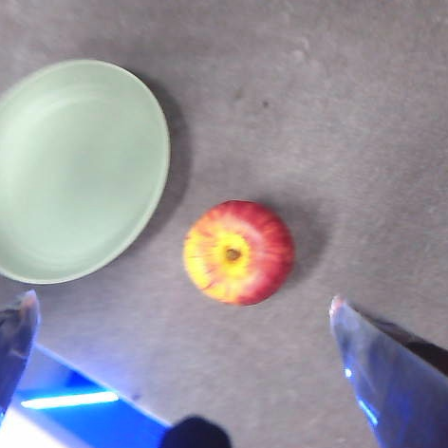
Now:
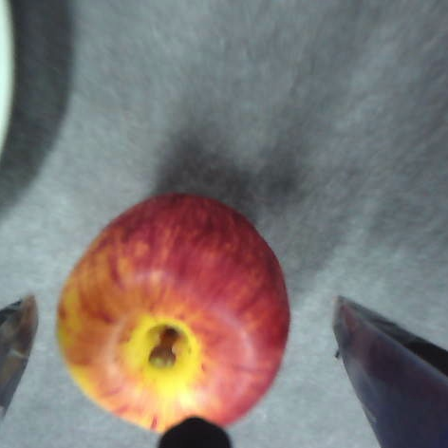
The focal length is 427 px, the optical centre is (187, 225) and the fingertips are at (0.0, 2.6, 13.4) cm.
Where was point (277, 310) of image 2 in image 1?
[281, 228]
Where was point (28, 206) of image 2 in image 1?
[165, 233]
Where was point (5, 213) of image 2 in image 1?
[153, 237]
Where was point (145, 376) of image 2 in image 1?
[223, 266]
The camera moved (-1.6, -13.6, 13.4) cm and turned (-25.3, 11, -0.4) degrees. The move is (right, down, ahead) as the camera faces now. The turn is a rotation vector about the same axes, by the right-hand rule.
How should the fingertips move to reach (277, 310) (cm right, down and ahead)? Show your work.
Match in image 1: (281, 228)
Lens distortion: small
Without the rotation = (281, 228) rotated by (25.3, -11, 0.4) degrees = (202, 29)
Shift in y = 29 - 310 = -281 px
Pixels from centre = 29 - 225 = -196 px
Depth = (focal length × move down - pixels from centre × move ahead) / shift = (427 × (-13.6) - (-196) × 13.4) / (-281) = (-5807.2 - (-2626.4)) / (-281) = -3180.8 / (-281) = 11.3 cm
Right of the camera = (x - centre x) × depth / focal length = (277 - 187) × 11.3 / 427 = 2.4 cm
Down from the camera = (y - centre y) × depth / focal length = (310 - 225) × 11.3 / 427 = 2.2 cm
Offset = (right, down, depth) - fingertips = (2.4, 2.2, 11.3) - (0.0, 2.6, 13.4) = (2.4, -0.4, -2.1) cm
Between the fingers? maybe
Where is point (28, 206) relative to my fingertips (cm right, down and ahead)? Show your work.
Match in image 1: (165, 233)
Lens distortion: small
Without the rotation = (165, 233) rotated by (25.3, -11, 0.4) degrees = (74, 29)
Shift in y = 29 - 206 = -177 px
Pixels from centre = 29 - 225 = -196 px
Depth = (focal length × move down - pixels from centre × move ahead) / shift = (427 × (-13.6) - (-196) × 13.4) / (-177) = (-5807.2 - (-2626.4)) / (-177) = -3180.8 / (-177) = 18.0 cm
Right of the camera = (x - centre x) × depth / focal length = (28 - 187) × 18.0 / 427 = -6.7 cm
Down from the camera = (y - centre y) × depth / focal length = (206 - 225) × 18.0 / 427 = -0.8 cm
Offset = (right, down, depth) - fingertips = (-6.7, -0.8, 18.0) - (0.0, 2.6, 13.4) = (-6.7, -3.4, 4.6) cm
Between the fingers? no
